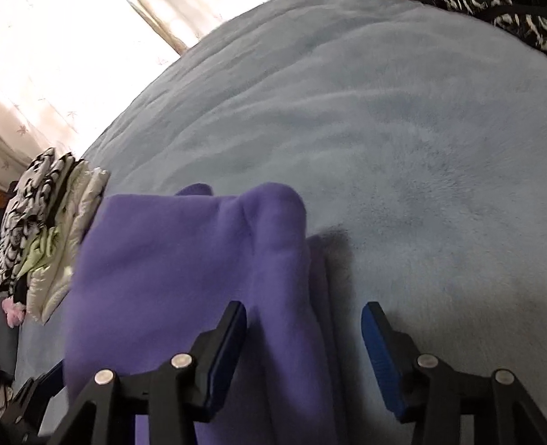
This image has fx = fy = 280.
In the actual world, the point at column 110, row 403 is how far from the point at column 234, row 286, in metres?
Around 0.091m.

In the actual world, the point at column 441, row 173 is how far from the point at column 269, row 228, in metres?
Around 0.117m.

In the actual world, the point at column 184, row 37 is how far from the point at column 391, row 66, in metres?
Around 1.047m.

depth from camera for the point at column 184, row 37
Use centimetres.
Around 92.3cm.

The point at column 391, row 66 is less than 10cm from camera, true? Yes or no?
No.

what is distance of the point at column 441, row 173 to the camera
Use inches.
Around 6.0in.

